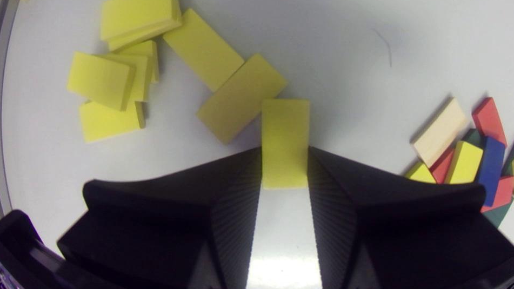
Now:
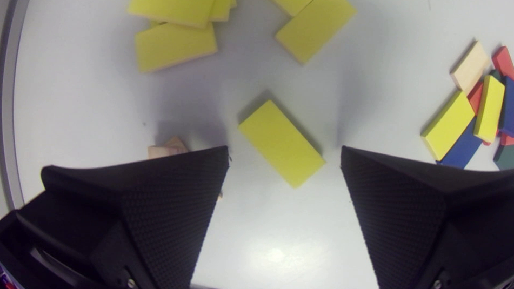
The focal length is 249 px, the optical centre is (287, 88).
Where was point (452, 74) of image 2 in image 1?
[412, 144]
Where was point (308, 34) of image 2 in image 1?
[228, 113]
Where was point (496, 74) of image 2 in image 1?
[474, 135]
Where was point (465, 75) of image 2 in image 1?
[430, 144]
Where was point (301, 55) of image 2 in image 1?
[221, 136]
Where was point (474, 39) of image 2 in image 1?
[450, 95]
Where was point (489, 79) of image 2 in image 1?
[463, 144]
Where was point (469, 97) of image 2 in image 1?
[432, 169]
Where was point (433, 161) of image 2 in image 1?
hidden
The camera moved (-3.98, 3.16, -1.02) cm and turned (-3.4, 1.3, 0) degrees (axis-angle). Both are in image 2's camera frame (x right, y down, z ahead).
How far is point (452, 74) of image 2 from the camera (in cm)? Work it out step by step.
Same point in image 1: (412, 144)
Lens distortion: too large to triangulate
Depth by eye ≈ 13.1 cm
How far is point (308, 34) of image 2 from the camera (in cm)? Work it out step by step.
Same point in image 1: (228, 113)
Lens distortion: small
With the camera's turn undone = (228, 113) rotated by (3.4, -1.3, 0) degrees = (222, 98)
Shift in x = 222 - 308 = -86 px
Pixels from centre = 222 - 287 = -65 px
Depth = (focal length × move right - pixels from centre × move ahead) / shift = (249 × (-3.98) - (-65) × (-1.02)) / (-86) = (-991.02 - 66.3) / (-86) = -1057.32 / (-86) = 12.3 cm
